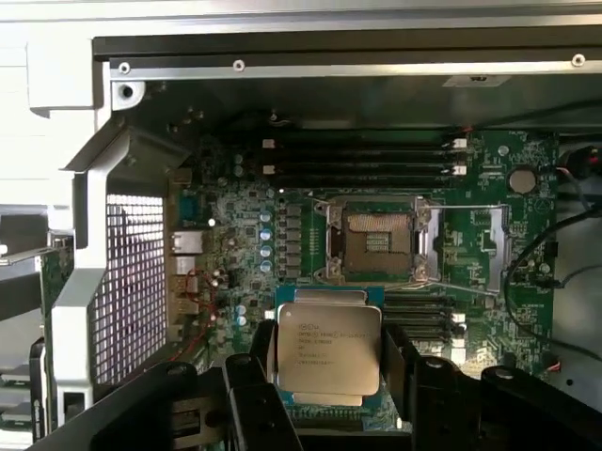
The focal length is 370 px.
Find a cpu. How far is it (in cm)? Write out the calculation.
Position in the image: (328, 343)
Edges: (325, 401), (328, 289)
Size in pixels = √((328 − 325)² + (401 − 289)²) = 112 px
Real size ≈ 4.2 cm
Distance from the camera = focal length × real size ÷ size in pixels = 370 × 4.2 ÷ 112 = 13.9 cm
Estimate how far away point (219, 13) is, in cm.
15.2
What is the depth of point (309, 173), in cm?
30.4
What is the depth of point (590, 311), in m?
0.312
